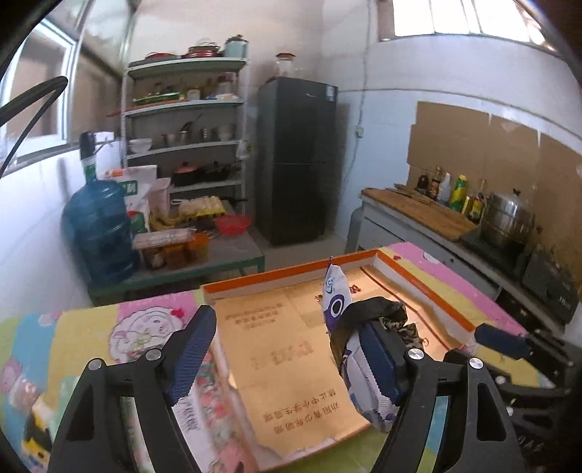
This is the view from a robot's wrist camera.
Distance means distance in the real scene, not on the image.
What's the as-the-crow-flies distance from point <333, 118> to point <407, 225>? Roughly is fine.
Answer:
125 cm
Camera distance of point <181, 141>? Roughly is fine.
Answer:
155 cm
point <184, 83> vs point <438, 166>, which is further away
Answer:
point <184, 83>
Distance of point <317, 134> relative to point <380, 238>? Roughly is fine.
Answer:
110 cm
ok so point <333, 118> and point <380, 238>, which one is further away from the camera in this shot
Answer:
point <333, 118>
